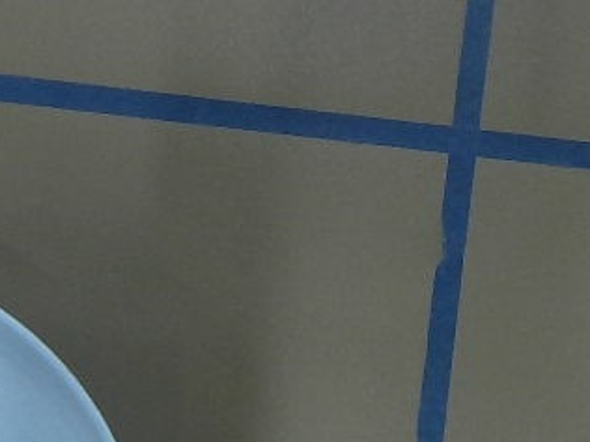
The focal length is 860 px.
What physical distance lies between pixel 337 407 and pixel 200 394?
4.9 centimetres

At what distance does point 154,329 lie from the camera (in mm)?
312

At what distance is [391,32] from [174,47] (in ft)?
0.256

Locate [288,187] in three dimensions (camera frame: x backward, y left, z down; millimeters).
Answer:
(-310, 2, -12)

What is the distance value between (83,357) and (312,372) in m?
0.082

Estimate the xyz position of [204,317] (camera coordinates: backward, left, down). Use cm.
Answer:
(-31.1, 3.2, 3.5)

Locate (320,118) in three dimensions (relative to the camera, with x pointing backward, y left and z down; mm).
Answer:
(-309, -9, -37)

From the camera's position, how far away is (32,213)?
1.029ft

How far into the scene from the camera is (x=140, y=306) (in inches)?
12.30

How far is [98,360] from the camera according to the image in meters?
0.314

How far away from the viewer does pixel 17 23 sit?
12.32 inches

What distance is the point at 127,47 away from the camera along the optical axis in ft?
1.022

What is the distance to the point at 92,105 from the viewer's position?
31.2cm

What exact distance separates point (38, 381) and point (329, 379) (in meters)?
0.099

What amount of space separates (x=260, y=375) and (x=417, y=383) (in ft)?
0.184

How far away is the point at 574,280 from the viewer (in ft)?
1.007

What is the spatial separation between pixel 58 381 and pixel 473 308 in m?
0.144

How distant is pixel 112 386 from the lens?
1.029 feet
